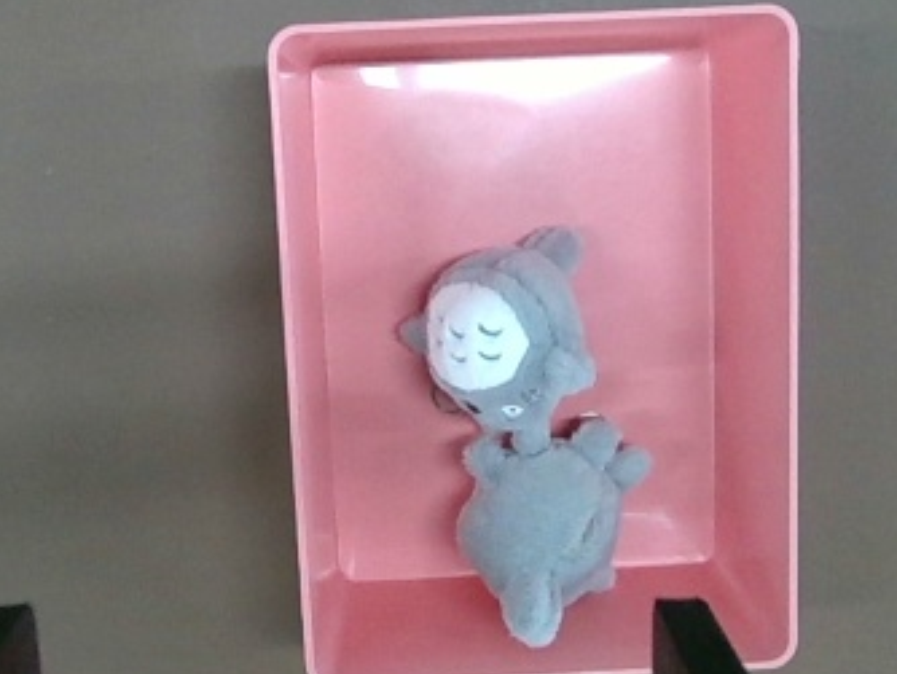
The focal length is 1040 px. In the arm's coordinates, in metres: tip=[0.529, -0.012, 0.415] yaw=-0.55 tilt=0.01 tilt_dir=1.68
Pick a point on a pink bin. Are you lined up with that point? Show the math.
Pink bin: pixel (428, 140)
Where the gripper would land: (392, 265)
Gap right in the image ≈ 0.021 m
Gap up in the image ≈ 0.069 m
Image right, in the arm's axes = (cos(yaw), sin(yaw)) = (cos(-0.55), sin(-0.55)) = (0.853, -0.523)
Image up, in the arm's axes = (-sin(yaw), cos(yaw)) = (0.523, 0.853)
Move = gap right * image right + gap up * image up = 0.021 * (0.853, -0.523) + 0.069 * (0.523, 0.853) = (0.054, 0.048) m
Target = tip + move = (0.529, -0.012) + (0.054, 0.048) = (0.583, 0.036) m
Length of the move = sqrt(0.054^2 + 0.048^2) = 0.072 m
Lined up (within 0.02 m)? 0.072 >= 0.02, so no
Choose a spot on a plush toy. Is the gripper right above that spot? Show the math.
Plush toy: pixel (535, 530)
Where the gripper would land: (392, 265)
Gap right in the image ≈ 0.072 m
Gap up in the image ≈ -0.129 m
Image right, in the arm's axes = (cos(yaw), sin(yaw)) = (cos(-0.55), sin(-0.55)) = (0.853, -0.523)
Image up, in the arm's axes = (-sin(yaw), cos(yaw)) = (0.523, 0.853)
Move = gap right * image right + gap up * image up = 0.072 * (0.853, -0.523) + (-0.129) * (0.523, 0.853) = (-0.006, -0.148) m
Target = tip + move = (0.529, -0.012) + (-0.006, -0.148) = (0.523, -0.160) m
Length of the move = sqrt((-0.006)^2 + (-0.148)^2) = 0.148 m
Lined up (within 0.02 m)? 0.148 >= 0.02, so no
